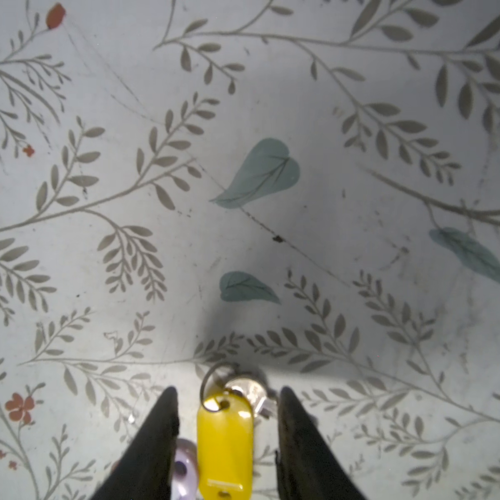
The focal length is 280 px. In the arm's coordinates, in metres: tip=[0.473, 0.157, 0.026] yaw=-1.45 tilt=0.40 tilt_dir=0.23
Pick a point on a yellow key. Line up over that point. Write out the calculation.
Yellow key: at (227, 424)
Where the gripper would land: (234, 381)
Gap right in the image: about -0.003 m
Gap up in the image: about -0.014 m
Image right, in the arm's axes = (cos(yaw), sin(yaw)) = (cos(-1.45), sin(-1.45)) = (0.121, -0.993)
Image up, in the arm's axes = (-sin(yaw), cos(yaw)) = (0.993, 0.121)
Move = gap right * image right + gap up * image up = -0.003 * (0.121, -0.993) + (-0.014) * (0.993, 0.121) = (-0.014, 0.001) m
New position = tip + move = (0.473, 0.157) + (-0.014, 0.001) = (0.459, 0.158) m
Length of the move = sqrt((-0.014)^2 + 0.001^2) = 0.014 m
Lined up before the move (within 0.02 m)? 0.014 < 0.02, so yes
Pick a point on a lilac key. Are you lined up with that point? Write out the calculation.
Lilac key: at (186, 464)
Where the gripper would land: (234, 381)
Gap right in the image: about -0.019 m
Gap up in the image: about -0.032 m
Image right, in the arm's axes = (cos(yaw), sin(yaw)) = (cos(-1.45), sin(-1.45)) = (0.121, -0.993)
Image up, in the arm's axes = (-sin(yaw), cos(yaw)) = (0.993, 0.121)
Move = gap right * image right + gap up * image up = -0.019 * (0.121, -0.993) + (-0.032) * (0.993, 0.121) = (-0.034, 0.015) m
New position = tip + move = (0.473, 0.157) + (-0.034, 0.015) = (0.439, 0.172) m
Length of the move = sqrt((-0.034)^2 + 0.015^2) = 0.037 m
Lined up (within 0.02 m)? 0.037 >= 0.02, so no
